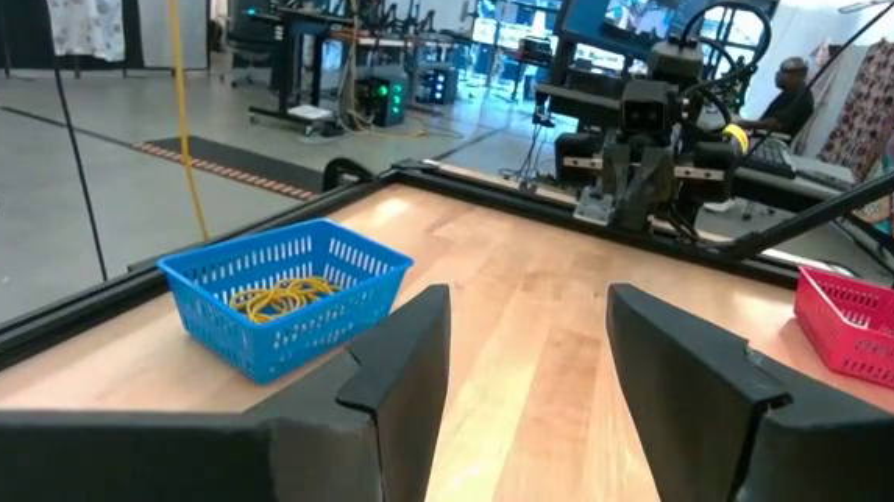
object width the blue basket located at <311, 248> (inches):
6.3
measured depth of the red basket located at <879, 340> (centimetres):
45.5
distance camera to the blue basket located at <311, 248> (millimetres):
454
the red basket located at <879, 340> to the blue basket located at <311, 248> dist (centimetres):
52.2
